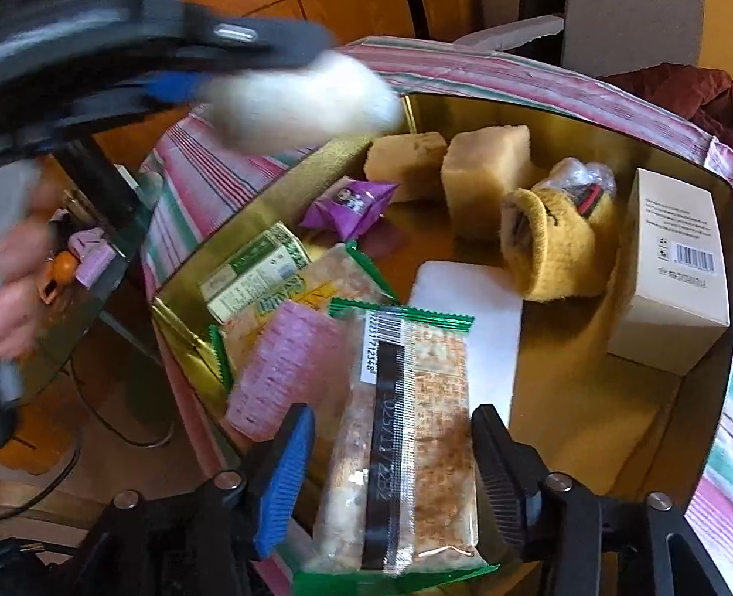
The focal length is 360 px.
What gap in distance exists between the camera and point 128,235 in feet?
1.38

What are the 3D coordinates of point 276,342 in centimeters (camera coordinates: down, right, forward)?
(2.0, -4.0, 15.7)

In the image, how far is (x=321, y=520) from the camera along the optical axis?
8.7 cm

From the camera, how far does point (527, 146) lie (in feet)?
0.70

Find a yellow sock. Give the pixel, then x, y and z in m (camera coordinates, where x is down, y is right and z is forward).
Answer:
(559, 249), at (-0.023, 0.088, 0.149)

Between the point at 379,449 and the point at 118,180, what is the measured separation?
54.3 centimetres

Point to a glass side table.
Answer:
(93, 281)

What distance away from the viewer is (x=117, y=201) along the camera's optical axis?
0.43m

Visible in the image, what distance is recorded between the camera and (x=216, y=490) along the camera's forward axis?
0.07 metres

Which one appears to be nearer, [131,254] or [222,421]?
[222,421]

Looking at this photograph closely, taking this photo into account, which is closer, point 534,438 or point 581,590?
point 581,590

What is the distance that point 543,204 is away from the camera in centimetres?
16.3

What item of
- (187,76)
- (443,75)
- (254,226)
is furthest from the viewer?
(443,75)

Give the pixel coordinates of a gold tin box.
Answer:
[567, 378]

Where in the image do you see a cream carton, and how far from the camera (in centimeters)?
[676,264], 11.5 centimeters

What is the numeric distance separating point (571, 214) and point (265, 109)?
14.5 cm

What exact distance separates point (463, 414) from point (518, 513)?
0.160 feet

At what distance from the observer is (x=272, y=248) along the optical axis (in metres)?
0.22

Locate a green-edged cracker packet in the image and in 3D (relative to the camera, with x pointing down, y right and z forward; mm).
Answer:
[403,445], at (45, 11, 103)

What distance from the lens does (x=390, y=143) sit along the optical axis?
0.27 meters

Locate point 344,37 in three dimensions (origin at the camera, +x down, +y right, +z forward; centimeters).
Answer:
(-77.0, -7.9, 86.3)

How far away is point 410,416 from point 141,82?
177mm
